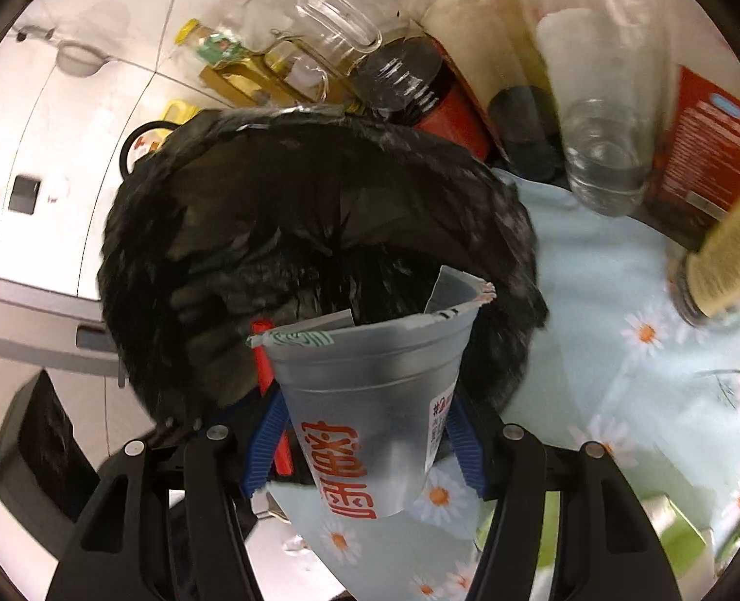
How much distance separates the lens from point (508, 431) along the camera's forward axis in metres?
0.075

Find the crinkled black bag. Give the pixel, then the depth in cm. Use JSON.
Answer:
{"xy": [270, 212], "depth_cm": 20.6}

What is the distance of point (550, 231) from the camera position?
0.190 meters

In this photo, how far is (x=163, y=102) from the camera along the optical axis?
18.09 inches

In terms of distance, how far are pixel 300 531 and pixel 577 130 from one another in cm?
47.2

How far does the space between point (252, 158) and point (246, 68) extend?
137mm

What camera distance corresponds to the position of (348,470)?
0.301 feet

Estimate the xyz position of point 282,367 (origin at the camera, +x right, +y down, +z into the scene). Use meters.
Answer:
(-0.025, 0.019, 0.083)

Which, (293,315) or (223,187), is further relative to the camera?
(293,315)

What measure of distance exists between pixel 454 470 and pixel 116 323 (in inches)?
10.23

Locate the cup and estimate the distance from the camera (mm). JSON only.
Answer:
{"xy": [367, 397], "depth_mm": 80}

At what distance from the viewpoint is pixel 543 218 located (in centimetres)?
19.4

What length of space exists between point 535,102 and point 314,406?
190 millimetres

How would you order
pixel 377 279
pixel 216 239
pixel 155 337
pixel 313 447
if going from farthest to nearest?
pixel 377 279 > pixel 216 239 > pixel 155 337 > pixel 313 447

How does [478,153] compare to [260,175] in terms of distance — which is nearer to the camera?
[260,175]

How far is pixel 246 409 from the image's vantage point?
8.7cm

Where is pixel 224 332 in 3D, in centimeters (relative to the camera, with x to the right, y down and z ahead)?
(-12.4, 2.7, 23.3)

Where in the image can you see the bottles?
(605, 140)

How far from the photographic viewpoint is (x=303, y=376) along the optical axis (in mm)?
80

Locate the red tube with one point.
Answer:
(263, 363)

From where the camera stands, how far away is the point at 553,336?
0.179 m
